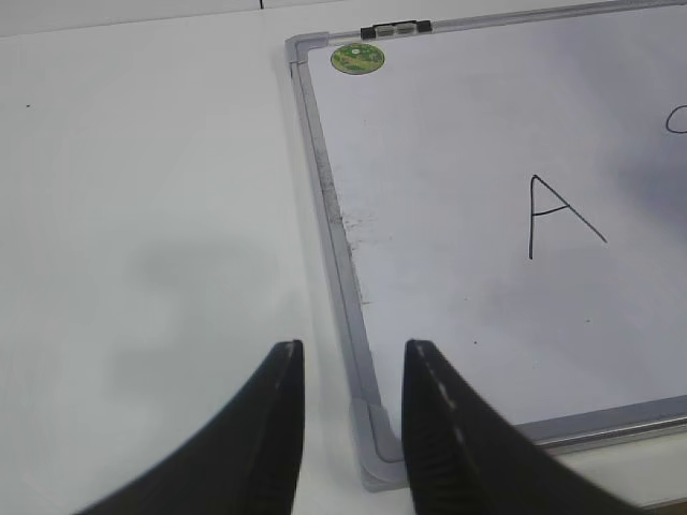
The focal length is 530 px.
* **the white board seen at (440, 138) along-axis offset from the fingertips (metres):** 0.37
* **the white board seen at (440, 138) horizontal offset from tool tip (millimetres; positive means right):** 80
